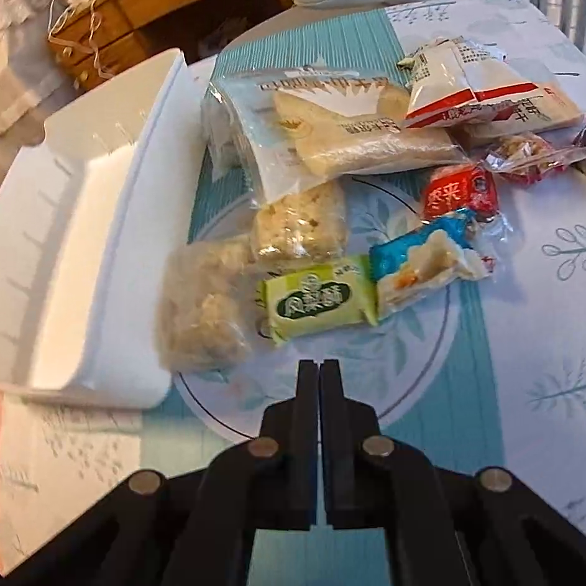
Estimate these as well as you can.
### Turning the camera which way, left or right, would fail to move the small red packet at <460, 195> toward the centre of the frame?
Left

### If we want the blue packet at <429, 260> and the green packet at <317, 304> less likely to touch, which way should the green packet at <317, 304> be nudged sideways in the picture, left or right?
Left

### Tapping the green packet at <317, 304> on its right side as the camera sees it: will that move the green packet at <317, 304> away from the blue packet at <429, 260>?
Yes

